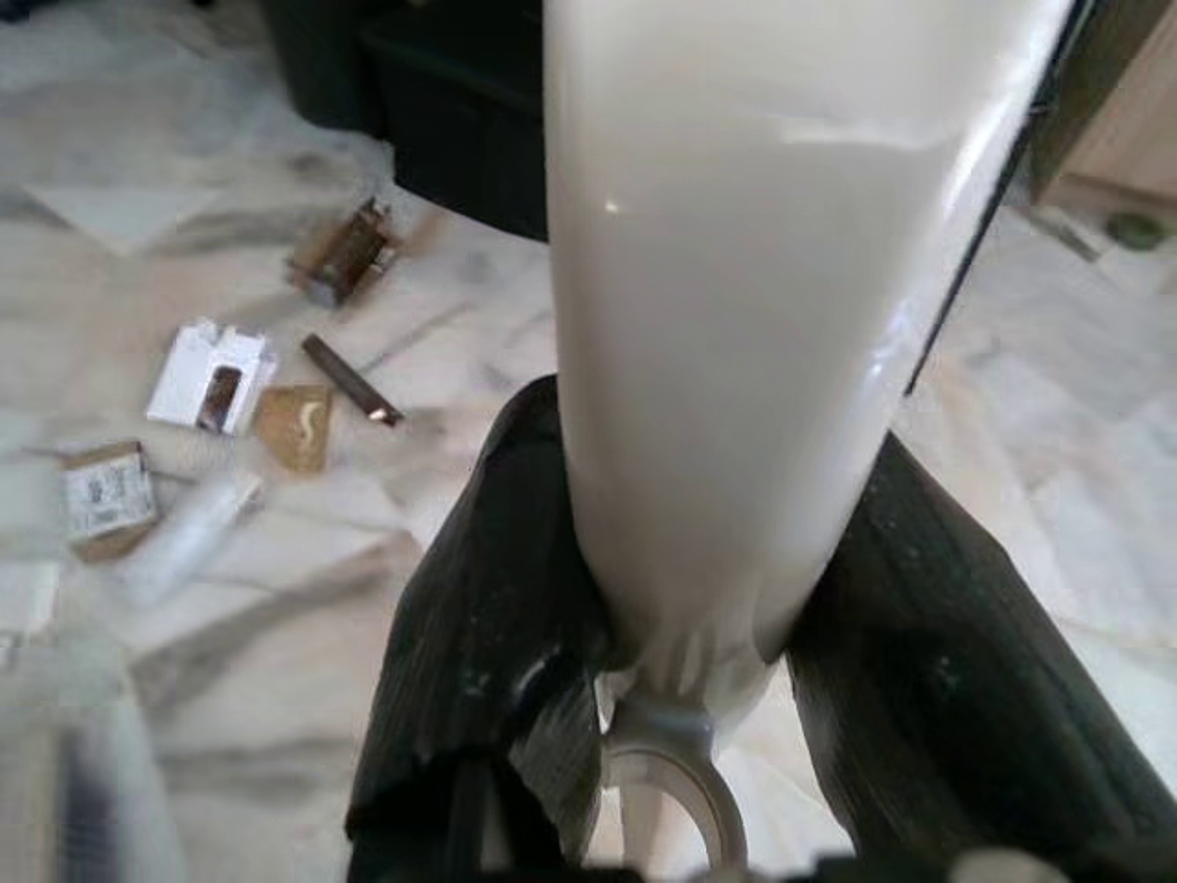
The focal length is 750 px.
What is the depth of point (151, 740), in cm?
75.0
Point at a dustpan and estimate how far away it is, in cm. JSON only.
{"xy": [771, 275], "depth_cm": 6.4}
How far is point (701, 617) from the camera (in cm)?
6.3
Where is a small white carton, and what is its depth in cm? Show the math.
Pixel: (208, 372)
Endpoints: (162, 366), (264, 391)
Apparent size = sqrt((264 - 162)^2 + (391 - 366)^2) = 105 px
Real size ≈ 12.7 cm
Distance from the camera = focal length * real size / apparent size = 750 * 12.7 / 105 = 90.7 cm
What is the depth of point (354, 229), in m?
1.111
